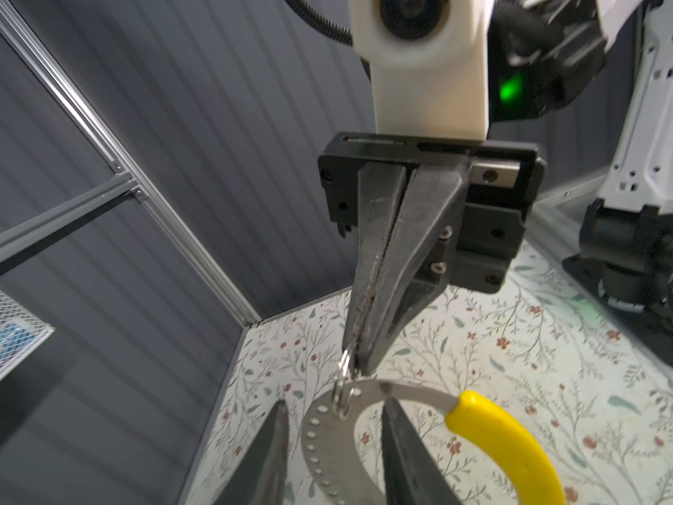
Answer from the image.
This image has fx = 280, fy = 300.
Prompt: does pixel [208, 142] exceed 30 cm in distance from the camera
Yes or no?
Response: Yes.

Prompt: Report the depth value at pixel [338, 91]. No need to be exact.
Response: 56 cm.

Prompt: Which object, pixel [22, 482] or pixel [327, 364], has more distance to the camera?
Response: Pixel [327, 364].

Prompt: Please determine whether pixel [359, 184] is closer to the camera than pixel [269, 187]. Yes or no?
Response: Yes.

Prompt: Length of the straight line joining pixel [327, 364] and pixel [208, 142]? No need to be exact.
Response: 51 cm.

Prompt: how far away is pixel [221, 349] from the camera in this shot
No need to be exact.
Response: 74 cm.

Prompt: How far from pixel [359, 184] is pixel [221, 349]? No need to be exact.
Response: 74 cm.

